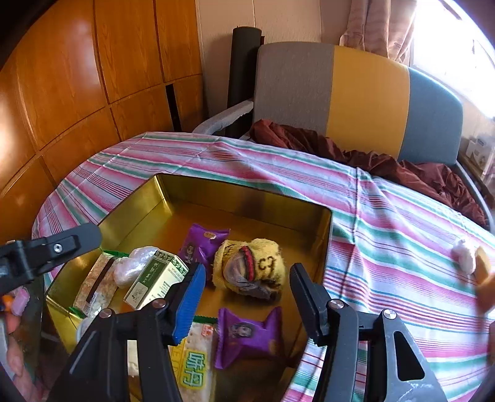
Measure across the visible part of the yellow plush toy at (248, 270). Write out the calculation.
Actual size ≈ 5.6 cm
Edges: (243, 295), (256, 238)
Size in the image = √((256 - 243)² + (295 - 238)²) = 58 px
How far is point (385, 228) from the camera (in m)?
0.233
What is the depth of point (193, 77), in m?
0.970
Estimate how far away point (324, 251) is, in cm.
17.2
